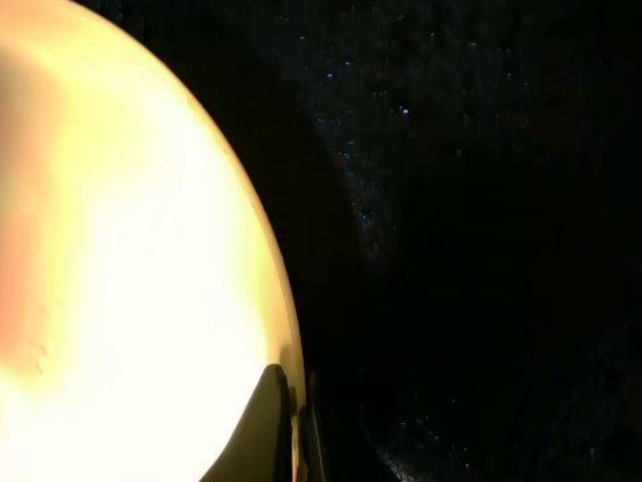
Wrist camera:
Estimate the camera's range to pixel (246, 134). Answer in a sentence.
The distance from the camera to pixel (246, 134) is 10 centimetres.
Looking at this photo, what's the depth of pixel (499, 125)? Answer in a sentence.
Measured from the camera, pixel (499, 125) is 9 centimetres away.
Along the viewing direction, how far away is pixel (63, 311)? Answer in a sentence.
In this image, the depth of pixel (63, 311) is roughly 12 centimetres.
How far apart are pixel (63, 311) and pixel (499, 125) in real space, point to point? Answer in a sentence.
Taking depth into account, pixel (63, 311) and pixel (499, 125) are 12 centimetres apart.
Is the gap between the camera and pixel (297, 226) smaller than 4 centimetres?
No.
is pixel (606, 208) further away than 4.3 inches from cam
No.
